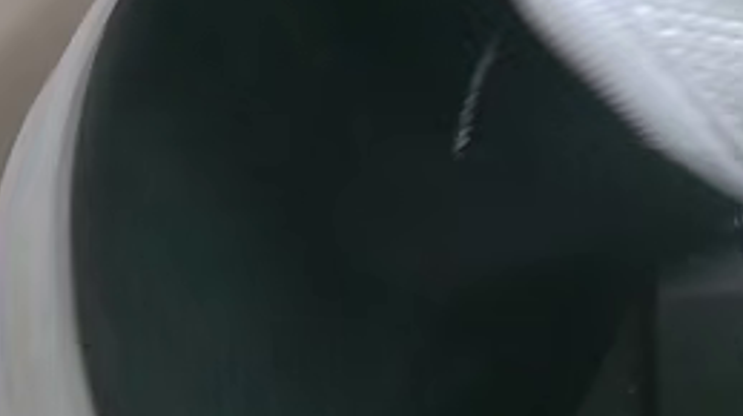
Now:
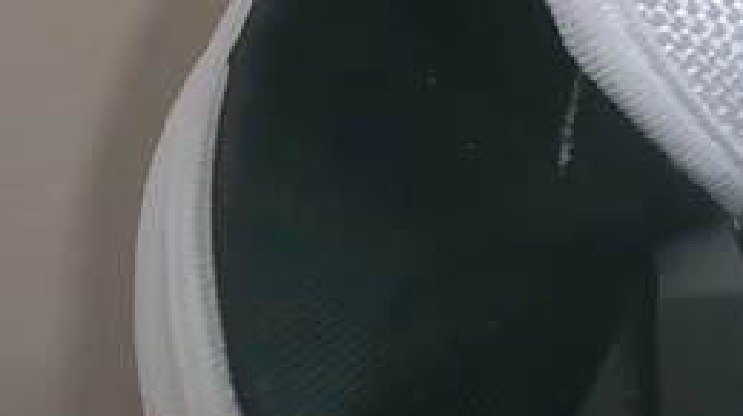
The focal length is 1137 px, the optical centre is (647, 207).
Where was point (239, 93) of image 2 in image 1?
moved
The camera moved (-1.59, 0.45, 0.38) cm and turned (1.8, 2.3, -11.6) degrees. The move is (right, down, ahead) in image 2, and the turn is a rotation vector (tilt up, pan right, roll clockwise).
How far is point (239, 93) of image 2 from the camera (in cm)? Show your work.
Same point in image 1: it moved, so can't triangulate
Depth ~ 10.3 cm
